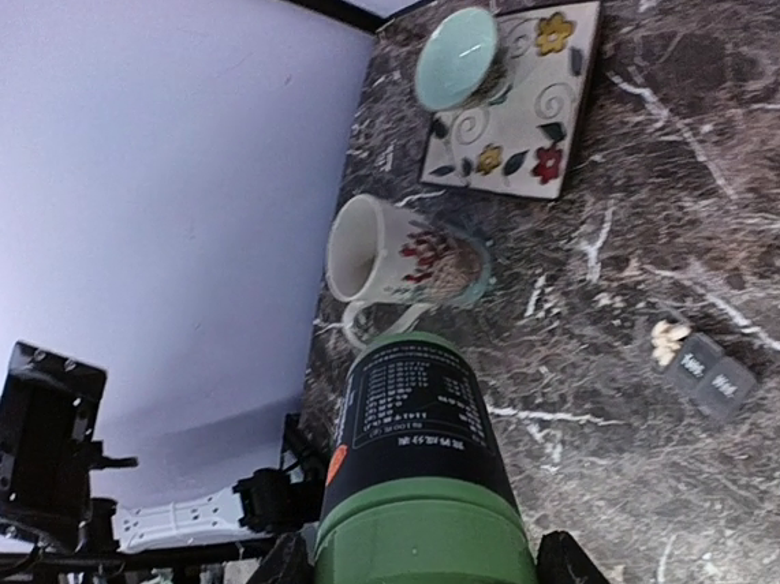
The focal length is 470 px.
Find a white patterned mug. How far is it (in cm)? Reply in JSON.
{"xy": [390, 257], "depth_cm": 36.8}
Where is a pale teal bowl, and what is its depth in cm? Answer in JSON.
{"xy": [456, 56], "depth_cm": 44.0}
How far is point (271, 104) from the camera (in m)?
0.67
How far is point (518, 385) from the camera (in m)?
0.42
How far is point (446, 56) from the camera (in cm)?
44.4
